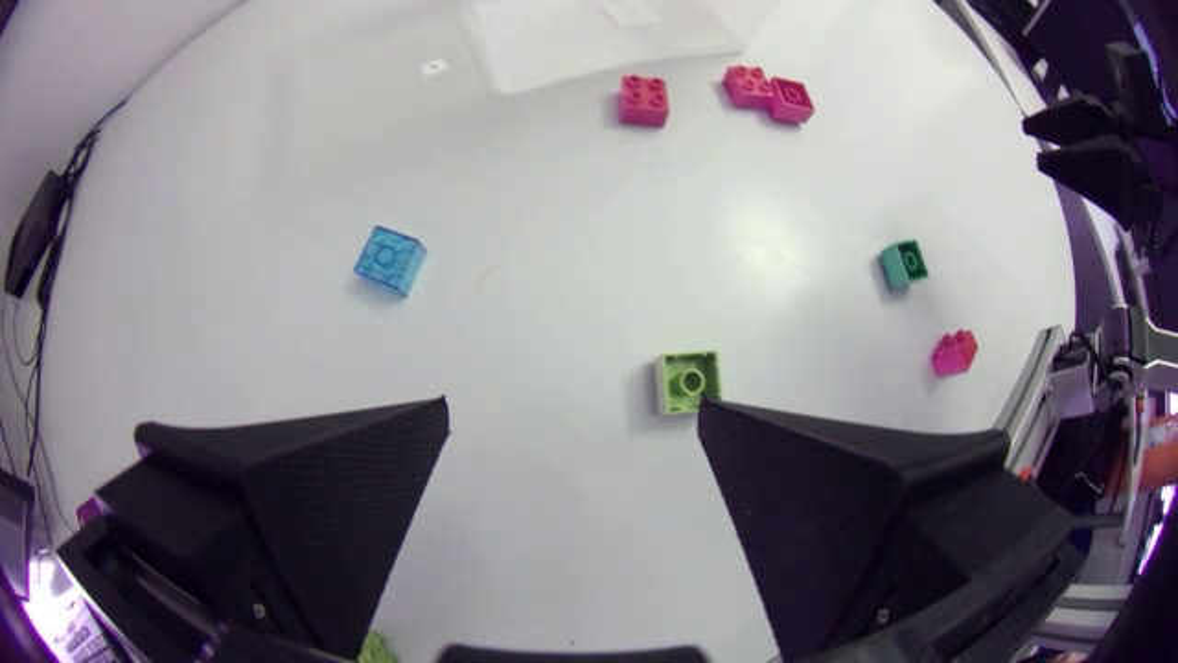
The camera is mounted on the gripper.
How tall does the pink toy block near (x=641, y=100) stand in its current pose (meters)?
0.022 meters.
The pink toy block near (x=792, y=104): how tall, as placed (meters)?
0.022 meters.
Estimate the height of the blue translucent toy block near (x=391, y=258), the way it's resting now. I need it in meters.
0.019 meters.
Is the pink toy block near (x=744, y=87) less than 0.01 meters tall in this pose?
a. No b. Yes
a. No
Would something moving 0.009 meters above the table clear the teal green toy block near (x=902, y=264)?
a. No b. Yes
a. No
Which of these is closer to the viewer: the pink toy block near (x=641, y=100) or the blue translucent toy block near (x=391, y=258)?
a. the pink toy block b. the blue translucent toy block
b. the blue translucent toy block
